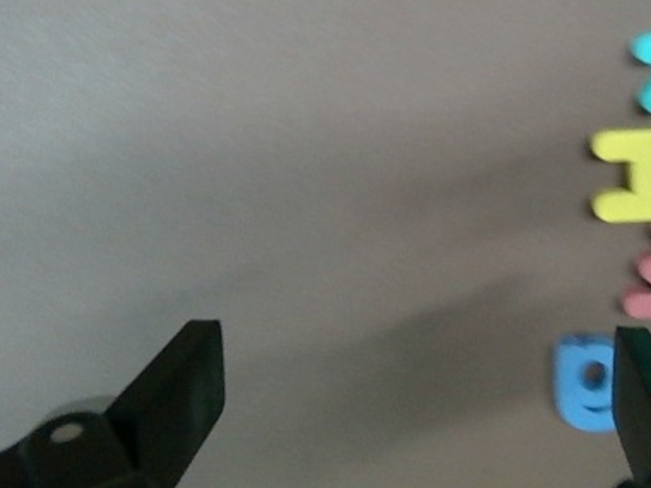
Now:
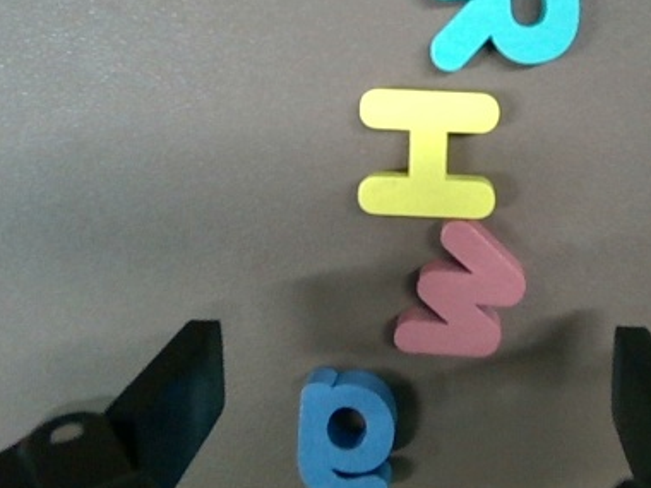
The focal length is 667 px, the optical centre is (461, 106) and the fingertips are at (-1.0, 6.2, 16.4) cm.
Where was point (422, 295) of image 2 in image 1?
[646, 276]
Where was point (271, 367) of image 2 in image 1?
[525, 333]
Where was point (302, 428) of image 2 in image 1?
[558, 377]
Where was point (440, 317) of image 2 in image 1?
out of view
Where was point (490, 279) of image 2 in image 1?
out of view
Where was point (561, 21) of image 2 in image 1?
out of view
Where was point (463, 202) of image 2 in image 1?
out of view
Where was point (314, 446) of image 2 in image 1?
[569, 390]
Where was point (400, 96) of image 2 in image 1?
[625, 135]
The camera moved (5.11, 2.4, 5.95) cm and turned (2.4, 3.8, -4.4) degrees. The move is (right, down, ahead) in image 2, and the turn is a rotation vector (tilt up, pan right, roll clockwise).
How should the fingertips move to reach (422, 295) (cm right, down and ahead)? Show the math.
In image 1: (646, 276)
Lens distortion: small
Without the rotation = (646, 276) rotated by (-2.4, -3.8, 4.4) degrees = (587, 315)
Disparity in x = 587 - 422 = 165 px
Pixels from centre = 587 - 461 = 126 px
Depth = (focal length × move right - pixels from centre × move ahead) / disparity = (667 × 5.11 - 126 × 5.95) / 165 = (3408.37 - 749.7) / 165 = 2658.67 / 165 = 16.1 cm
Right of the camera = (x - centre x) × depth / focal length = (422 - 461) × 16.1 / 667 = -0.9 cm
Down from the camera = (y - centre y) × depth / focal length = (295 - 106) × 16.1 / 667 = 4.6 cm
Offset = (right, down, depth) - fingertips = (-0.9, 4.6, 16.1) - (-1.0, 6.2, 16.4) = (0.1, -1.6, -0.3) cm
If I closed now, would that point be between the fingertips? maybe
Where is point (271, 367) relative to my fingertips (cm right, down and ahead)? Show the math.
In image 1: (525, 333)
Lens distortion: small
Without the rotation = (525, 333) rotated by (-2.4, -3.8, 4.4) degrees = (462, 366)
Disparity in x = 462 - 271 = 191 px
Pixels from centre = 462 - 461 = 1 px
Depth = (focal length × move right - pixels from centre × move ahead) / disparity = (667 × 5.11 - 1 × 5.95) / 191 = (3408.37 - 5.95) / 191 = 3402.42 / 191 = 17.8 cm
Right of the camera = (x - centre x) × depth / focal length = (271 - 461) × 17.8 / 667 = -5.1 cm
Down from the camera = (y - centre y) × depth / focal length = (367 - 106) × 17.8 / 667 = 7.0 cm
Offset = (right, down, depth) - fingertips = (-5.1, 7.0, 17.8) - (-1.0, 6.2, 16.4) = (-4.1, 0.8, 1.4) cm
If I closed now, would that point be between the fingertips? maybe
